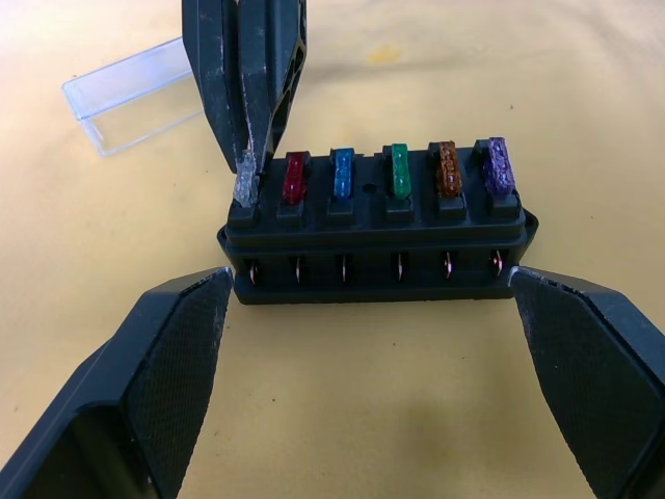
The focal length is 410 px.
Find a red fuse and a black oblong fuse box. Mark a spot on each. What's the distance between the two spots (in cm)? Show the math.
Red fuse: pixel (294, 189), depth ~ 12.9 cm
Black oblong fuse box: pixel (411, 226), depth ~ 12.6 cm
Difference in the image plane ~ 3.8 cm
Depth difference = 12.9 - 12.6 = 0.3 cm
Straight-line distance = sqrt(difference in the image plane**2 + depth difference**2) = sqrt(3.8**2 + 0.3**2) = 3.8 cm
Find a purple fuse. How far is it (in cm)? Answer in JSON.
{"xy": [500, 181], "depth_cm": 12.3}
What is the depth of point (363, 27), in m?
0.256
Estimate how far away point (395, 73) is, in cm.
22.3
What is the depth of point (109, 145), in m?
0.209
